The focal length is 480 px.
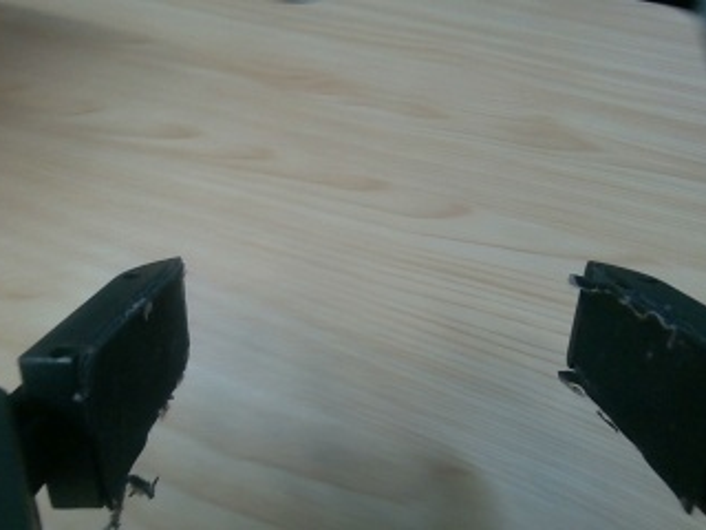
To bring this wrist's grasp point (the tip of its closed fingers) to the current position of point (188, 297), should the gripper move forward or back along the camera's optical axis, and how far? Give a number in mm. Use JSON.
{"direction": "forward", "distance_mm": 37}

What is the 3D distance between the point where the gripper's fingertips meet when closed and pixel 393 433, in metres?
0.040

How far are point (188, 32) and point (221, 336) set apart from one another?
0.643ft

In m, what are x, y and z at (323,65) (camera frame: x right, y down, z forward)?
(-0.016, -0.103, 0.245)

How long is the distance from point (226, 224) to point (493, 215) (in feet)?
0.326

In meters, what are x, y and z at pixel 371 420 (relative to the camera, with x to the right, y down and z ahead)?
(0.005, 0.042, 0.129)

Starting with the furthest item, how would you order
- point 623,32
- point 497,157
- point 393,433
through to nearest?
point 623,32, point 497,157, point 393,433

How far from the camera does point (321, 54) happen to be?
25.3cm

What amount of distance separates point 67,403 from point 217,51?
9.01 inches

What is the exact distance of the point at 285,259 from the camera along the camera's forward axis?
0.533 feet

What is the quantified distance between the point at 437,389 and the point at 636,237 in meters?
0.103

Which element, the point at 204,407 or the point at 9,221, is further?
the point at 9,221

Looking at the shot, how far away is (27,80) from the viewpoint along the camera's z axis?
219 mm

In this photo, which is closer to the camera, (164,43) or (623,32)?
(164,43)

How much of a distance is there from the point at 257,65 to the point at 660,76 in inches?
8.40

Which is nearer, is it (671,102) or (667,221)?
(667,221)

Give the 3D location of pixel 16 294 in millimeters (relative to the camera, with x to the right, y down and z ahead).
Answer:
(-106, 9, 144)

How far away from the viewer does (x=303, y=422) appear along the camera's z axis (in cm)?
12.7

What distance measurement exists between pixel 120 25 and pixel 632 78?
27.8cm

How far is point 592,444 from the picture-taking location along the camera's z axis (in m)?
0.130

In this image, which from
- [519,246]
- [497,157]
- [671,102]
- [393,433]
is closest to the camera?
[393,433]

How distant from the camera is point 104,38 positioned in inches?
9.77

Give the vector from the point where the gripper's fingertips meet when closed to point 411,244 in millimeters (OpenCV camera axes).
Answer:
(17, -16, 59)

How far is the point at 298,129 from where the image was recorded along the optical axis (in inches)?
8.25

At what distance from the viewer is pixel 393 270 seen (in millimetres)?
163

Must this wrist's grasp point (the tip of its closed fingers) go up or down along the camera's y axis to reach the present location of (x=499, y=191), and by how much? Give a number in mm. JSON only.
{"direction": "up", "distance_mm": 38}

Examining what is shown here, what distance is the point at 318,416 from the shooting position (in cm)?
12.8
